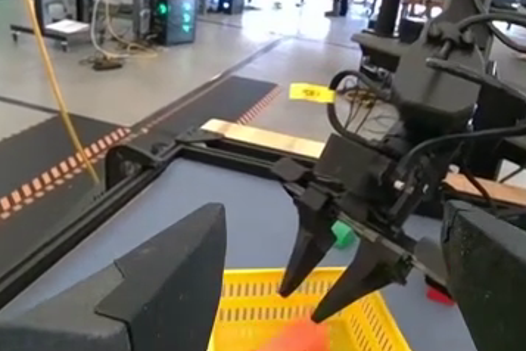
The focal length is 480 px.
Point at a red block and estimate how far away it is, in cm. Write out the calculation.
Pixel: (298, 348)
Endpoints: (262, 346), (327, 341)
Size in pixels = sqrt((327 - 262)^2 + (346 - 341)^2) = 65 px
True size ≈ 5.4 cm
Distance = focal length * true size / size in pixels = 480 * 5.4 / 65 = 39.9 cm
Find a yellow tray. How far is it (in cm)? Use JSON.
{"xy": [366, 329], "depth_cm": 41.8}
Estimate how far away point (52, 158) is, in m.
2.391
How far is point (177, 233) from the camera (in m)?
0.088
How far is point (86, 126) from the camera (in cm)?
278.6
